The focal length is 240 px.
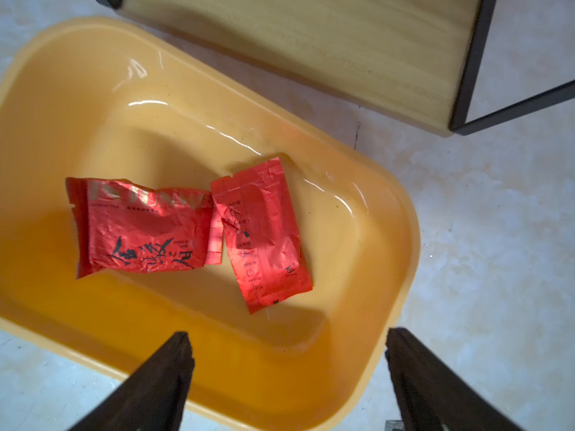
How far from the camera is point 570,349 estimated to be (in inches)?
9.19

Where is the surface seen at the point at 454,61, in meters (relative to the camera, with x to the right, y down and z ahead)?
(0.143, -0.123, 0.205)

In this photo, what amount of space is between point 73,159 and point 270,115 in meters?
0.153

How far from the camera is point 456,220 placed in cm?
22.0

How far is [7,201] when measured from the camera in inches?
5.65

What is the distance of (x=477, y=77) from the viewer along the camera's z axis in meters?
0.219

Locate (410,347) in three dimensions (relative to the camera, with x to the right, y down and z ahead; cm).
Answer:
(4.2, 4.3, 8.4)

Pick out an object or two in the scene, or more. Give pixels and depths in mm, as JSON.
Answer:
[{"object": "crinkled red sachet", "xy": [146, 227], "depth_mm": 151}, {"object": "shallow yellow plastic storage box", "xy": [52, 111], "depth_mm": 150}]

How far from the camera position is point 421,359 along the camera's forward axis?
0.078 meters

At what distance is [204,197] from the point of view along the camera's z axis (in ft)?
0.579

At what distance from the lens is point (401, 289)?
0.479 ft

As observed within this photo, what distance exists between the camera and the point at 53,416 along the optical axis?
19.1 centimetres

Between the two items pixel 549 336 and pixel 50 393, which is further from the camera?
pixel 549 336

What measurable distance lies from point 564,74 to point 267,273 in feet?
1.075

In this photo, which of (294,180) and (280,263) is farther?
(294,180)

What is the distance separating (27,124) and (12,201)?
0.045m

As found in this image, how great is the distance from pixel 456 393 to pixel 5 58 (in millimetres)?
325

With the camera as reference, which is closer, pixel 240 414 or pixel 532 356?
pixel 240 414
